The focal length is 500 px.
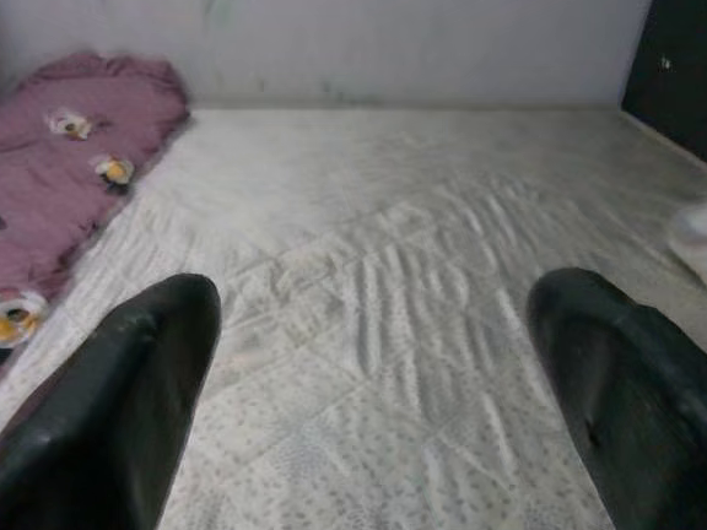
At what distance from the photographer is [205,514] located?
0.449 metres

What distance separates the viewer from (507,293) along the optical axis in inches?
28.58

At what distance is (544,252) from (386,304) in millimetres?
301

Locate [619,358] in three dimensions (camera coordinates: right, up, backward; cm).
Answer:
(3.8, -1.3, -7.1)

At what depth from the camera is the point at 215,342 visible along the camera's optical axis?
10.4 cm

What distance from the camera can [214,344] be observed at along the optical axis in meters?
0.103

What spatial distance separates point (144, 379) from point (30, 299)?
732 millimetres

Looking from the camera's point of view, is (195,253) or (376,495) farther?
(195,253)

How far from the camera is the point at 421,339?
0.643m

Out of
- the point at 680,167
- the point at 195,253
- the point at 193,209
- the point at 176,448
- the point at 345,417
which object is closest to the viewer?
the point at 176,448

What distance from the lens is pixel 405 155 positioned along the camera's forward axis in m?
1.154

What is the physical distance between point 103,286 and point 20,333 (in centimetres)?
12.6

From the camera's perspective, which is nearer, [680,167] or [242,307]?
[242,307]

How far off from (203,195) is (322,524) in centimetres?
69.6

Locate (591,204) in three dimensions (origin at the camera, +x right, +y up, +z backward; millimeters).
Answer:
(452, 116, -959)

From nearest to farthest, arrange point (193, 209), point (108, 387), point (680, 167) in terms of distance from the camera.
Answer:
point (108, 387) < point (193, 209) < point (680, 167)

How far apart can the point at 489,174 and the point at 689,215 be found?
39.4cm

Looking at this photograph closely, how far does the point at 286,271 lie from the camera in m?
0.764

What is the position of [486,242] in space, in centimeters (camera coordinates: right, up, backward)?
(22.2, 3.8, -84.1)

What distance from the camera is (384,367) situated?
1.969 ft

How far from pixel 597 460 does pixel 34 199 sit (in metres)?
1.060

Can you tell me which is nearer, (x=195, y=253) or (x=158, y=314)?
(x=158, y=314)

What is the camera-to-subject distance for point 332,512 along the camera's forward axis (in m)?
0.452
